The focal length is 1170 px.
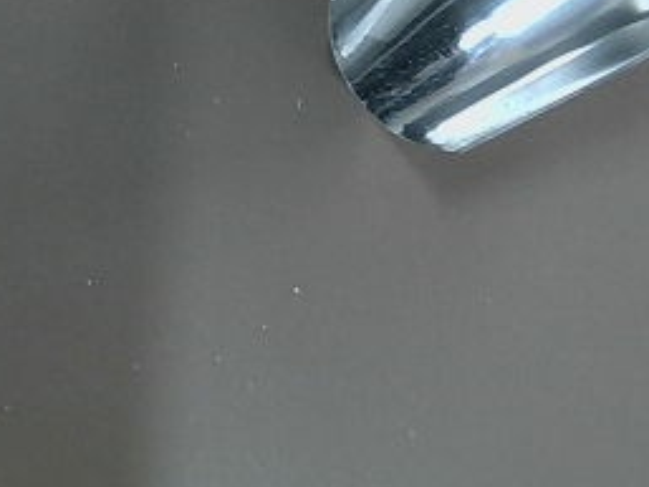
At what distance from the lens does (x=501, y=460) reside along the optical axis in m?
0.40

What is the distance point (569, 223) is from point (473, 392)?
6.6 centimetres

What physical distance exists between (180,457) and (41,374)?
5.4cm

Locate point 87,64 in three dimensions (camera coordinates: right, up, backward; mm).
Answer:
(-81, 61, -392)

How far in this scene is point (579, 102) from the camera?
1.301 ft

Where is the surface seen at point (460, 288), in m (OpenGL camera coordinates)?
(0.046, -0.015, -0.398)

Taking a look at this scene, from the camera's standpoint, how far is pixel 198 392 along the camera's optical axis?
15.61 inches

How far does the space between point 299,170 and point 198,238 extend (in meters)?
0.04

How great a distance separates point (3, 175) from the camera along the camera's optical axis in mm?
392

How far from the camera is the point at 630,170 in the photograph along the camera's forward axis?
398 mm

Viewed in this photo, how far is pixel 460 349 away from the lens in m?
0.40

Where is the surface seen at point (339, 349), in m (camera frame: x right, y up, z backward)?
(0.005, -0.035, -0.397)

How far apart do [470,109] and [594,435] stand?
11.8 cm

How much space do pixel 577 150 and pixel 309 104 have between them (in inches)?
3.63

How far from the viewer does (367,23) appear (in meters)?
0.38

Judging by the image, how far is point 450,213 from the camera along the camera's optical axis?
397 mm

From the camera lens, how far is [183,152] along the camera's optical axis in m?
0.39
